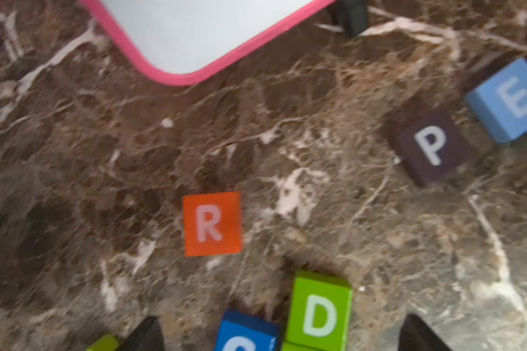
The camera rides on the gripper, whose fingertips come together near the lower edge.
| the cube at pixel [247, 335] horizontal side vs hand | left |
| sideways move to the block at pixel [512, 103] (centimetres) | right by 11.8 |
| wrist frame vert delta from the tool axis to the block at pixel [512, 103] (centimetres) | up by 3.5 |
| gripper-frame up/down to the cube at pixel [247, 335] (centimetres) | down by 6.2 |
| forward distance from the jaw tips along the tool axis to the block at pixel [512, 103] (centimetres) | 9.4 |
